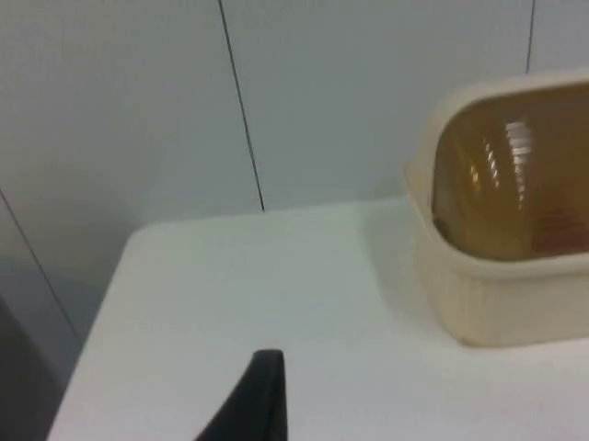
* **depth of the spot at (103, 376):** 623 mm
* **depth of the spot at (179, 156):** 826 mm
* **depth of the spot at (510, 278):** 524 mm
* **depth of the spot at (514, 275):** 517 mm
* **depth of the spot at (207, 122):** 793 mm
